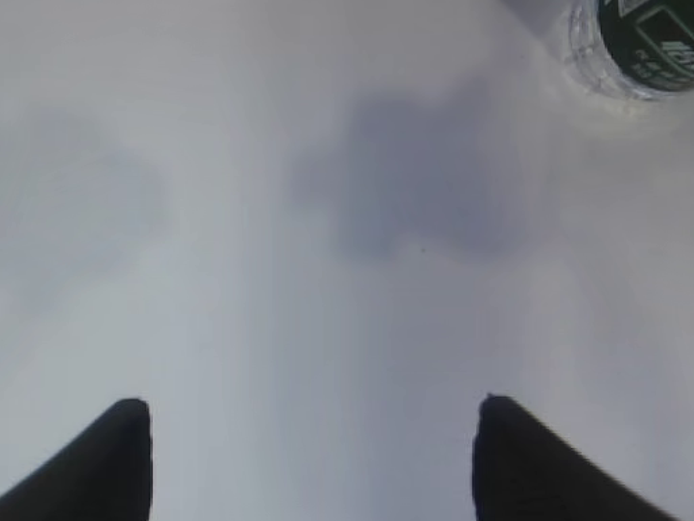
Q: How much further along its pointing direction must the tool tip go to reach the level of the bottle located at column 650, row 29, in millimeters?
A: 136
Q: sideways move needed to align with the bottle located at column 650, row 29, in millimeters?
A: right 112
